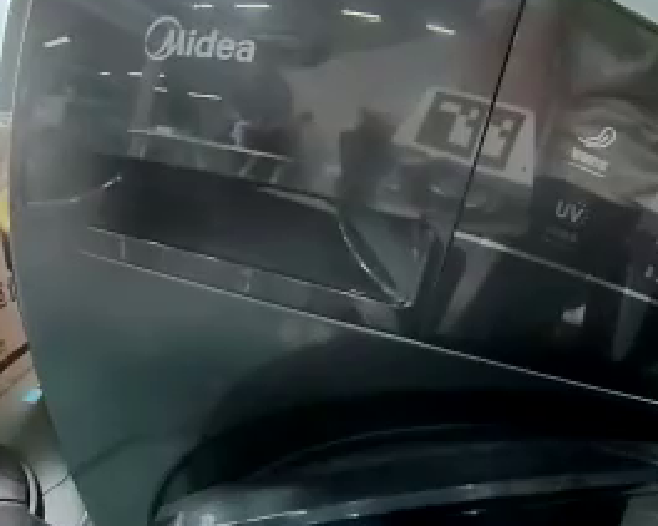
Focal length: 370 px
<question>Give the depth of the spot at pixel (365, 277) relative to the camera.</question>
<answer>It's 14 centimeters away.</answer>
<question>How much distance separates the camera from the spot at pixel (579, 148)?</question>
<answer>Its depth is about 11 centimeters.</answer>
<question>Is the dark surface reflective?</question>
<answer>Yes, it shows reflections of lights and the surroundings.</answer>
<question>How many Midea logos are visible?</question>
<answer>One</answer>
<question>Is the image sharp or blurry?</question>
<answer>Somewhat blurry</answer>
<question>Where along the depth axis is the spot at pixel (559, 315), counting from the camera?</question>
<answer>The spot at pixel (559, 315) sits about 12 centimeters away.</answer>
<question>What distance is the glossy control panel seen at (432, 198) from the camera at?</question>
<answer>Close to 13 centimeters.</answer>
